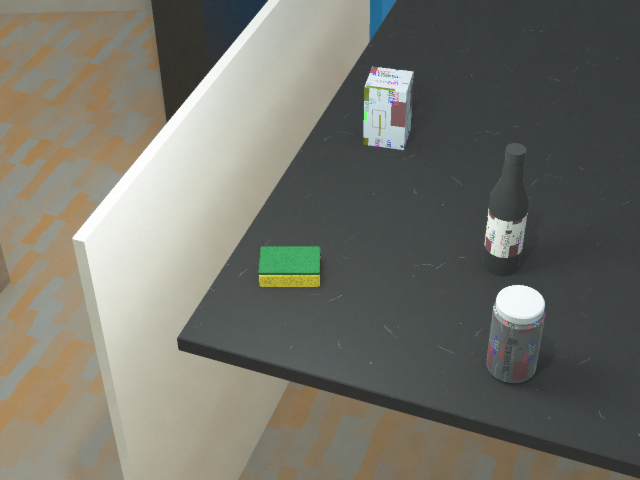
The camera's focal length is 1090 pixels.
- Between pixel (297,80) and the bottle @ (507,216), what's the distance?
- 0.78 metres
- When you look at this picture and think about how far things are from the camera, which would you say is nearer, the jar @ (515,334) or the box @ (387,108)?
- the jar
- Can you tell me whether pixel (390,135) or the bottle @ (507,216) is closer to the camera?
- the bottle @ (507,216)
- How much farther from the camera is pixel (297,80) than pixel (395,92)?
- 0.38 metres
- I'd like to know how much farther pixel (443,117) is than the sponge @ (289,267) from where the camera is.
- 0.36 metres
